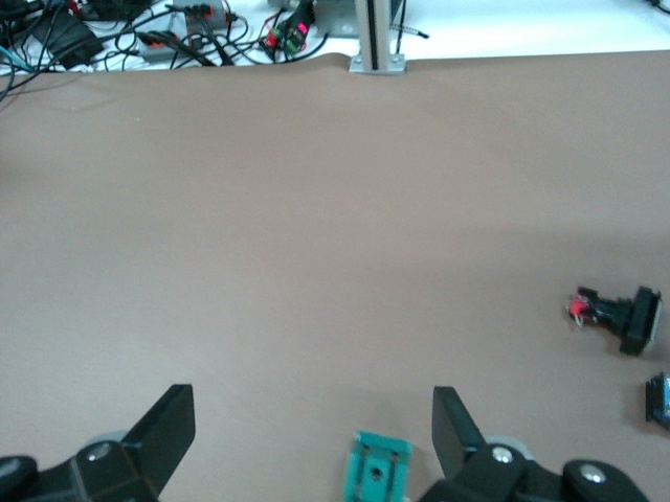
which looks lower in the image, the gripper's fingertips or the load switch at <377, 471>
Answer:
The load switch at <377, 471>.
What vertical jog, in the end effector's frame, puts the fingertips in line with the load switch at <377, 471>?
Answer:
Down: 10.1 centimetres.
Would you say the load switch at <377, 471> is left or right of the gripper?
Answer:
Right.
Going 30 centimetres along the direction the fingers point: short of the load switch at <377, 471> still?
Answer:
No.
